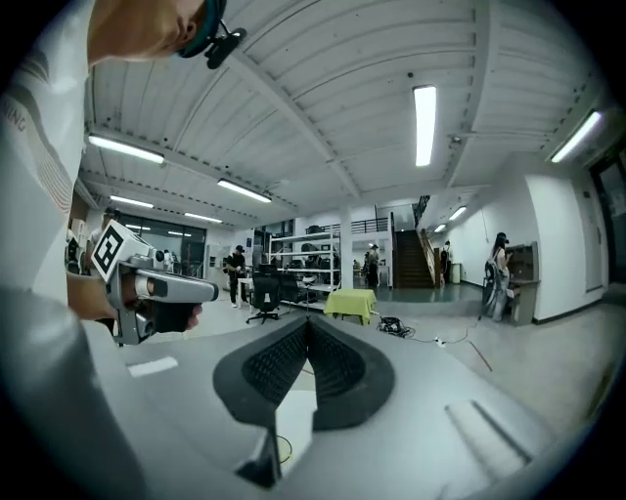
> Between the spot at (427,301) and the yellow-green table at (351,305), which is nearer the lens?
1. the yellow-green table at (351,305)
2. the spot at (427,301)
1.
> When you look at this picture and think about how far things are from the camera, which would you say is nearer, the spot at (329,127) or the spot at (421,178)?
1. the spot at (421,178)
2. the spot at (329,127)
2.
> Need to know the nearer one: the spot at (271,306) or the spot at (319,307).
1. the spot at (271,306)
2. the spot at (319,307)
1.
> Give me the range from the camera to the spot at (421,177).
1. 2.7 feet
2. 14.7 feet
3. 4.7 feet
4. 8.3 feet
4.
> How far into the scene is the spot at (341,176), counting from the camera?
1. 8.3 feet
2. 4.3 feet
1.
